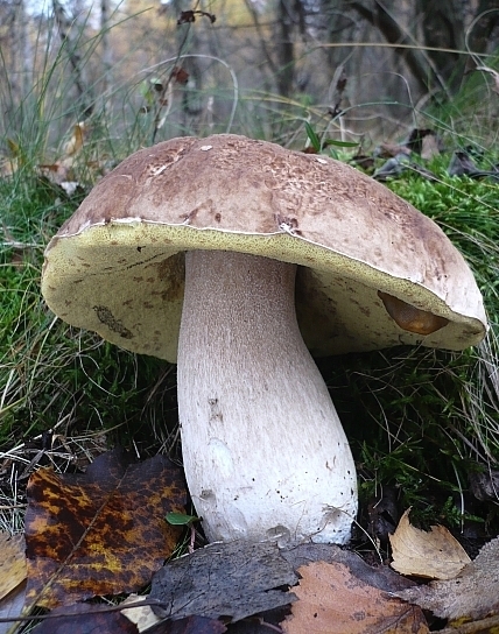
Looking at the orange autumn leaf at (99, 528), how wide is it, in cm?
about 6.0 centimetres

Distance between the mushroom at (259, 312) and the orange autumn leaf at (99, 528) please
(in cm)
about 9.0 centimetres

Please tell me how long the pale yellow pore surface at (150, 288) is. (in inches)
about 6.3 inches

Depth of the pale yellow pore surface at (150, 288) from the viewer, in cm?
about 34.2 centimetres

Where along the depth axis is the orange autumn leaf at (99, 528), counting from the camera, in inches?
about 11.3 inches

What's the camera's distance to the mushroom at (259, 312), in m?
about 0.308 metres

